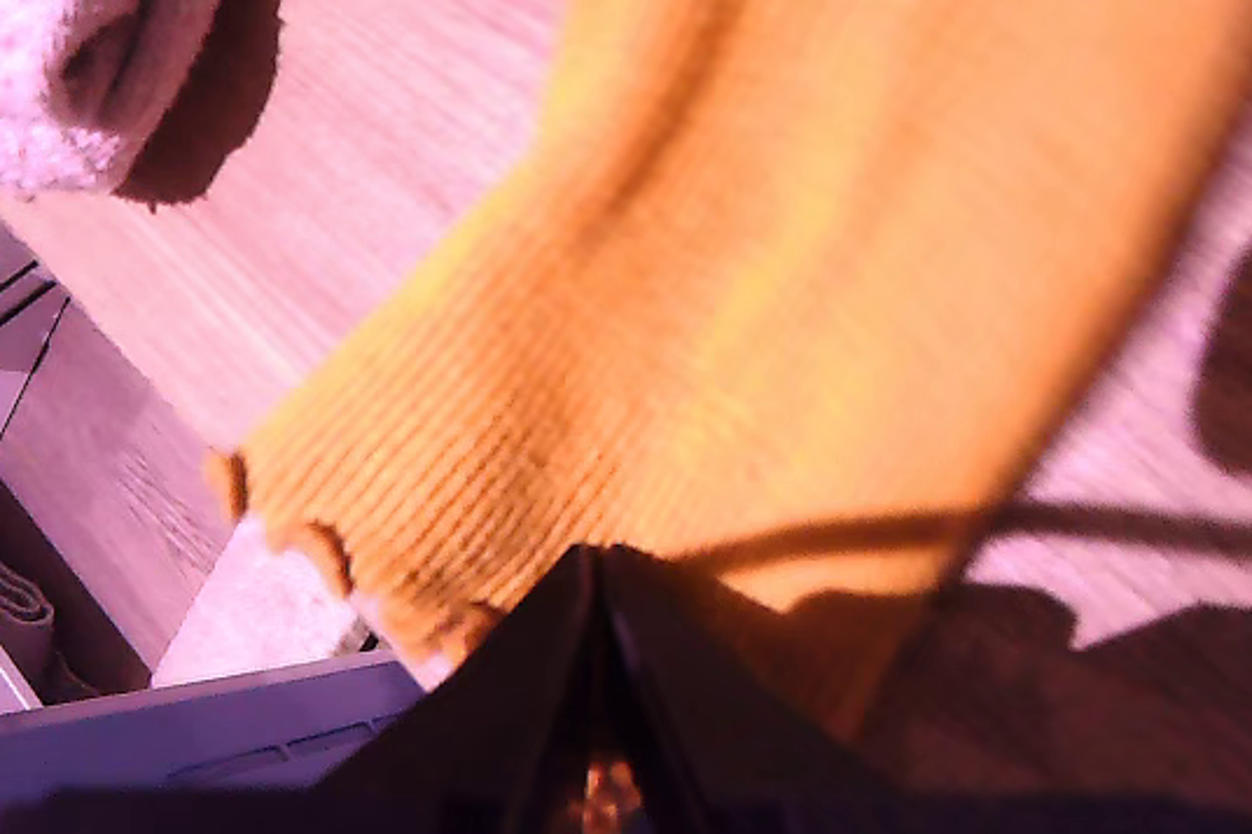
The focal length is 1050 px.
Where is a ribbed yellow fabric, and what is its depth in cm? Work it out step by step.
Location: (905, 64)
Opposite edges: (561, 41), (1085, 371)
Apparent size = √((1085 - 561)² + (371 - 41)²) = 619 px
Real size ≈ 7.5 cm
Depth = focal length × real size / apparent size = 1050 × 7.5 / 619 = 12.7 cm
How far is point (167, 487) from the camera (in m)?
1.275
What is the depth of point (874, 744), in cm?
11.9
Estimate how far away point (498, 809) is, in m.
0.070
